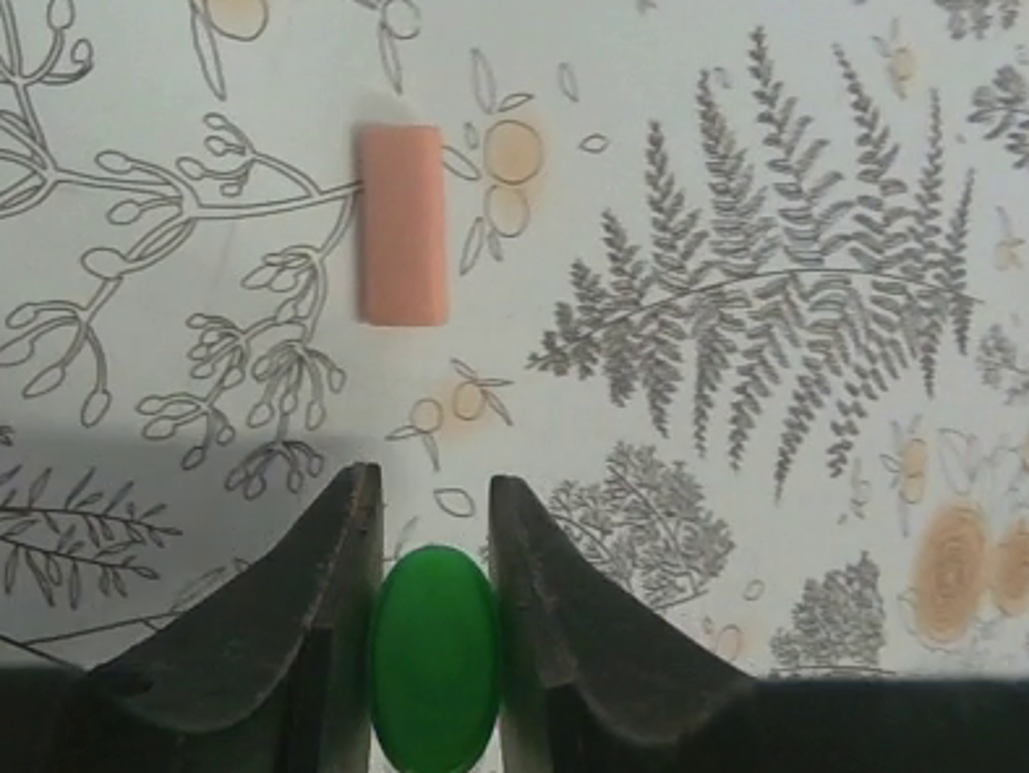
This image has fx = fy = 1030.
### How wide is the salmon-orange cap at (406,223) from the gripper's point of view?
0.013m.

### How long is it, the salmon-orange cap at (406,223)?
0.031m.

### In this image, which is closer: the salmon-orange cap at (406,223) or the small green pen cap at (434,662)?
The small green pen cap.

